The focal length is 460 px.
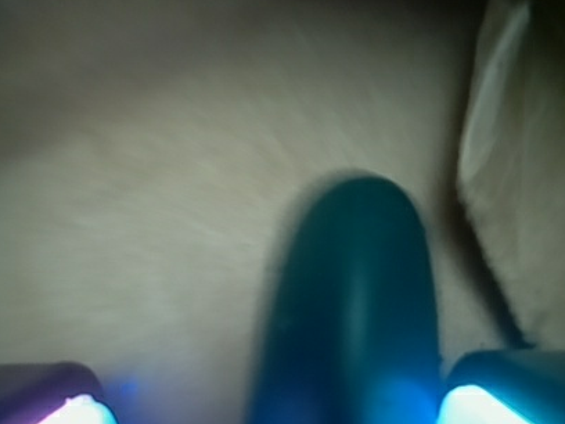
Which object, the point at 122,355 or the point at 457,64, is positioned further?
the point at 457,64

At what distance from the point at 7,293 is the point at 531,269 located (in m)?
0.09

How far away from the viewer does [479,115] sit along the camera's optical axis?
91 millimetres

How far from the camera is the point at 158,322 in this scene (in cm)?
7.4

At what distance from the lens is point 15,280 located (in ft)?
0.24

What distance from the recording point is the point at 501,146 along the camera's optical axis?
0.09m

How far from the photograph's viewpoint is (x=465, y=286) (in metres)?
0.09

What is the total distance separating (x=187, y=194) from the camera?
0.266ft

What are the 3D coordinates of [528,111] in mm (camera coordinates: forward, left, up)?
(91, -48, 20)

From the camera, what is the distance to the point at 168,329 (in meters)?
0.07

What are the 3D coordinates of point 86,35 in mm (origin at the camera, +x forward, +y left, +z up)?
(78, 34, 31)

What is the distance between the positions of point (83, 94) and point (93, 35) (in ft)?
0.03

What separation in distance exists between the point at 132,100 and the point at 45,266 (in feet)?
0.11

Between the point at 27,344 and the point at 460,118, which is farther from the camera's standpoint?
the point at 460,118

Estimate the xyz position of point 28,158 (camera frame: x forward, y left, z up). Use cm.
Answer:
(7.7, 4.4, 0.9)

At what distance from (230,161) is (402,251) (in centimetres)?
3.6

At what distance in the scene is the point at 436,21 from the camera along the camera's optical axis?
0.319 ft

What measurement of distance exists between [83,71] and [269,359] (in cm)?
6.0

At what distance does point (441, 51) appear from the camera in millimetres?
96
